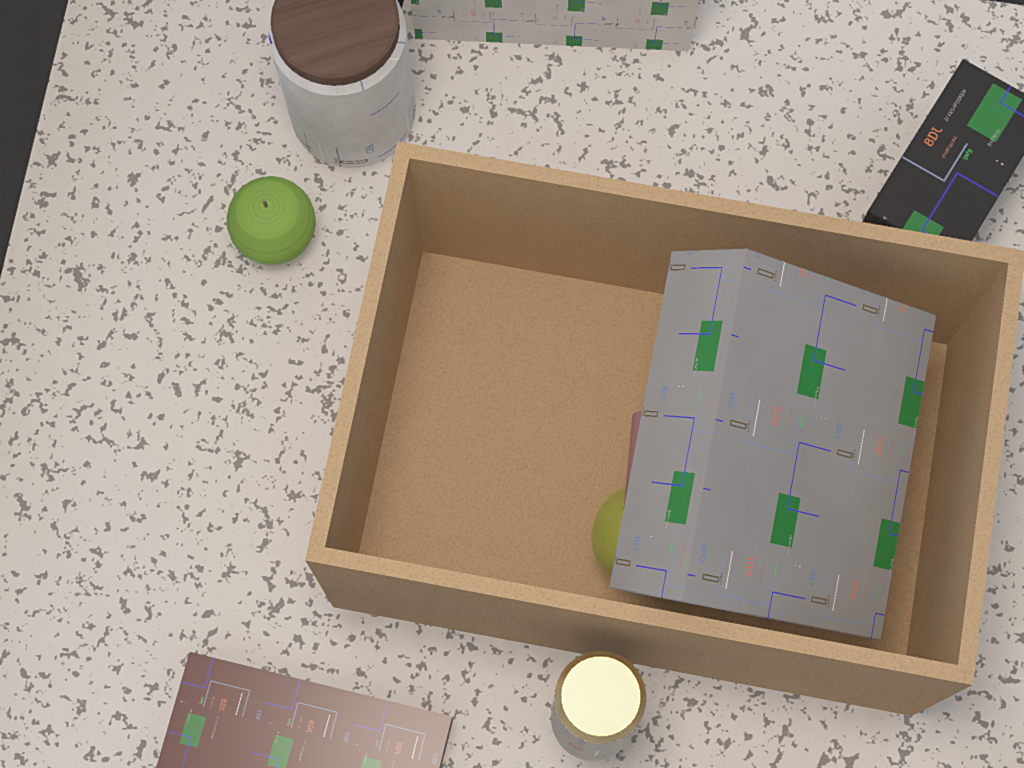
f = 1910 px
range to the can at (597, 705) (m): 1.094
distance camera to the box at (773, 443) (m): 1.080
direct distance the jar at (344, 76)–the surface at (754, 329) (m): 0.313
range the box at (773, 443) to the surface at (945, 272) (m): 0.174
range to the surface at (754, 329) (m): 1.068
